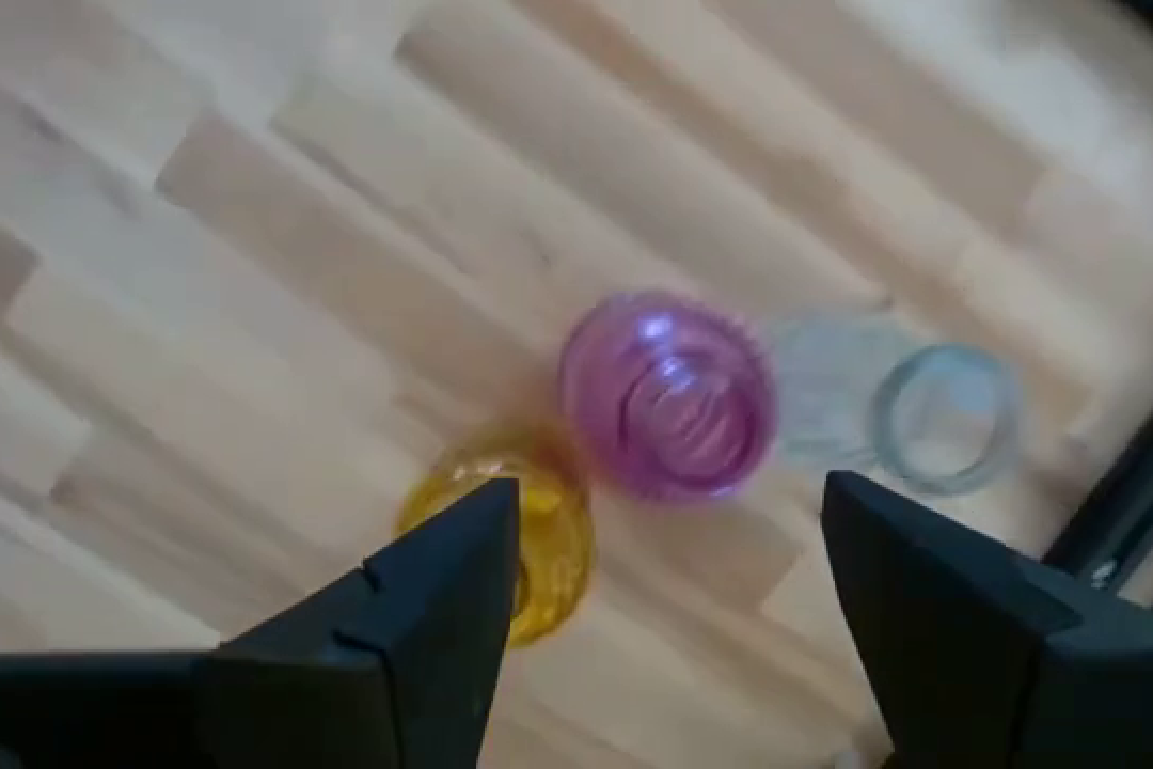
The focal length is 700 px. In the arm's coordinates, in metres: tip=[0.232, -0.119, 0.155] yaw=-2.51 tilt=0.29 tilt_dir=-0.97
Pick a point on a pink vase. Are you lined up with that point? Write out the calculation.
Pink vase: pixel (665, 398)
Where the gripper would land: (647, 441)
Offset right in the image ≈ 0.004 m
Offset up in the image ≈ 0.011 m
Image right, in the arm's axes = (cos(yaw), sin(yaw)) = (cos(-2.51), sin(-2.51)) = (-0.807, -0.590)
Image up, in the arm's axes = (-sin(yaw), cos(yaw)) = (0.590, -0.807)
Move = offset right × image right + offset up × image up = 0.004 × (-0.807, -0.590) + 0.011 × (0.590, -0.807) = (0.003, -0.011) m
New position = tip + move = (0.232, -0.119) + (0.003, -0.011) = (0.235, -0.130) m
Length of the move = √(0.003² + (-0.011)²) = 0.011 m
Lined up (within 0.02 m)? 0.011 < 0.02, so yes
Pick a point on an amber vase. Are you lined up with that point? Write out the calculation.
Amber vase: pixel (549, 547)
Where the gripper would land: (647, 441)
Offset right in the image ≈ -0.026 m
Offset up in the image ≈ -0.036 m
Image right, in the arm's axes = (cos(yaw), sin(yaw)) = (cos(-2.51), sin(-2.51)) = (-0.807, -0.590)
Image up, in the arm's axes = (-sin(yaw), cos(yaw)) = (0.590, -0.807)
Move = offset right × image right + offset up × image up = -0.026 × (-0.807, -0.590) + (-0.036) × (0.590, -0.807) = (0.000, 0.044) m
New position = tip + move = (0.232, -0.119) + (0.000, 0.044) = (0.232, -0.075) m
Length of the move = √(0.000² + 0.044²) = 0.044 m
Lined up (within 0.02 m)? 0.044 ≥ 0.02, so no
